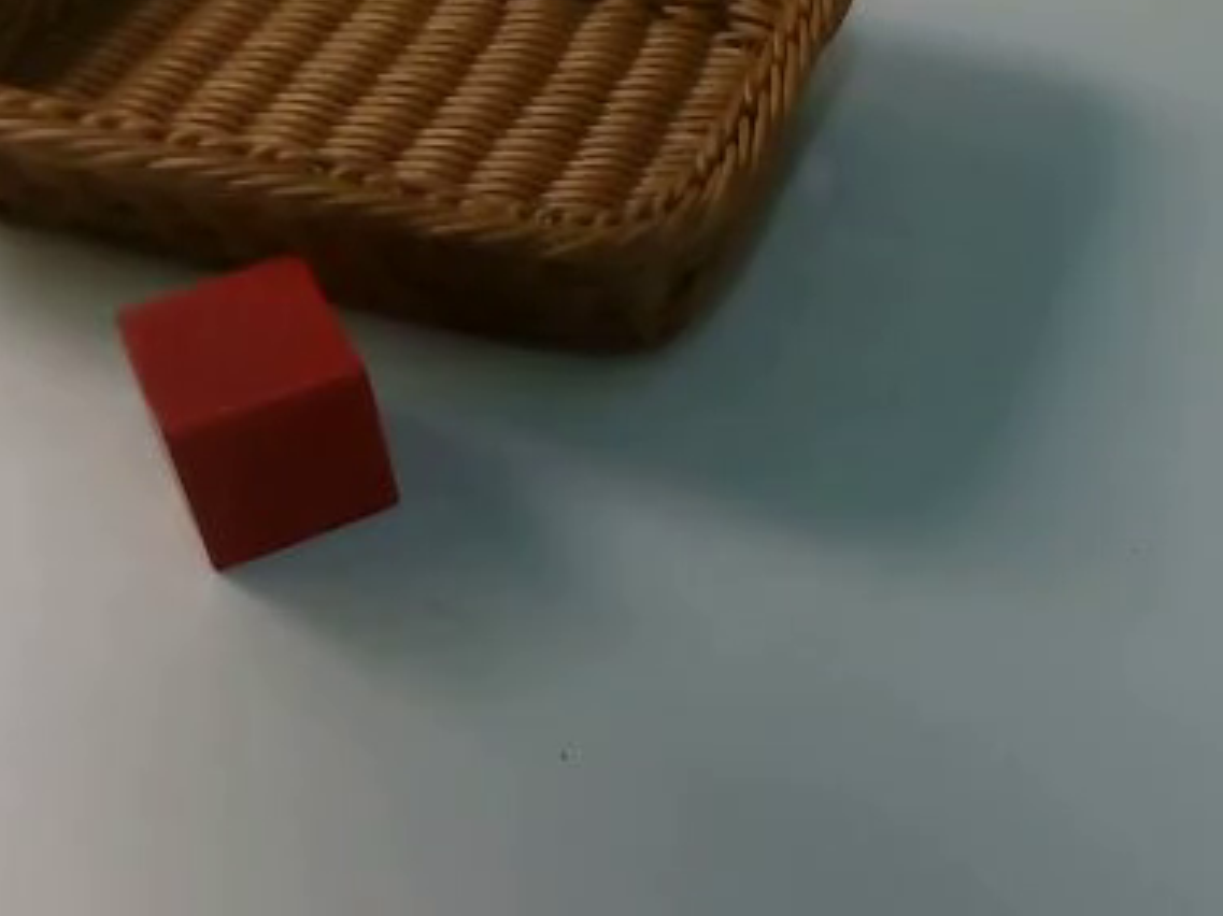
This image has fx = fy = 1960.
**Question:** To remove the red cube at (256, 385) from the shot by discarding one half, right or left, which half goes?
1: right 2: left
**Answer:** 2

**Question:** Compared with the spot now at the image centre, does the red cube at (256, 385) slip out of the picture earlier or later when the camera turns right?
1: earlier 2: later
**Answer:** 1

